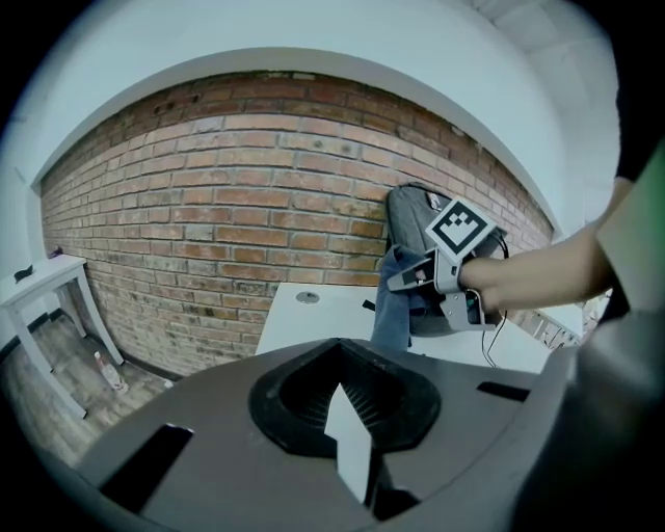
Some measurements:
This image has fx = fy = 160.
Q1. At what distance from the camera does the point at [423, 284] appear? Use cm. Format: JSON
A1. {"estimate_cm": 20.8}

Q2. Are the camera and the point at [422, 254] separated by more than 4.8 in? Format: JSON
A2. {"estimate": true}

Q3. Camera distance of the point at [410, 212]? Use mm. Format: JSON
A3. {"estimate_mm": 361}

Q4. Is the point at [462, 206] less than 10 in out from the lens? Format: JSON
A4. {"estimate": true}

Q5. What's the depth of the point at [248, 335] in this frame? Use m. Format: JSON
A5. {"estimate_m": 0.546}

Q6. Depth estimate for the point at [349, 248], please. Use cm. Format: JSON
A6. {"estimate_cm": 50.7}

